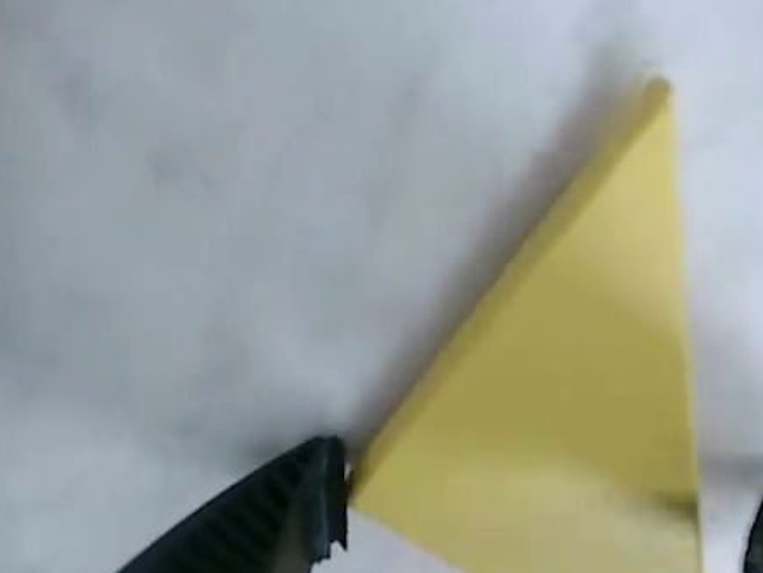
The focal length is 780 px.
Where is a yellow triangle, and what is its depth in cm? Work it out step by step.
Location: (535, 459)
Edges: (406, 401), (690, 384)
Size in pixels = sqrt((690 - 406)^2 + (401 - 384)^2) = 285 px
Physical size ≈ 3.9 cm
Depth = focal length * physical size / size in pixels = 780 * 3.9 / 285 = 10.7 cm
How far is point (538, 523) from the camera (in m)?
0.118
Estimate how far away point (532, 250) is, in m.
0.102
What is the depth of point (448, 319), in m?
0.109
